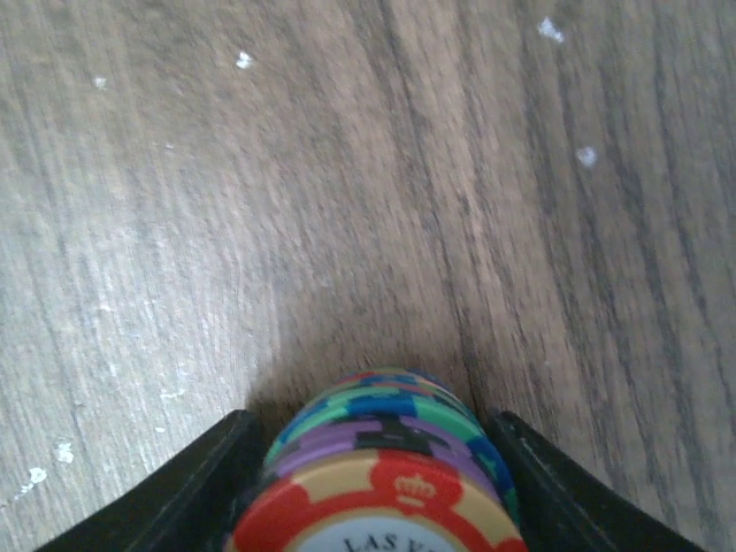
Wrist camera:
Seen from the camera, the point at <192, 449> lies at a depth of 7.3 cm.
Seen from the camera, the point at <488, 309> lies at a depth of 9.5 cm.
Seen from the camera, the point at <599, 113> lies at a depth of 9.1 cm.
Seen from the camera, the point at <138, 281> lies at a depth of 9.4 cm.
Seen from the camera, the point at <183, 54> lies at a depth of 9.0 cm.
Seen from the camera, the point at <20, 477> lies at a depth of 9.8 cm.
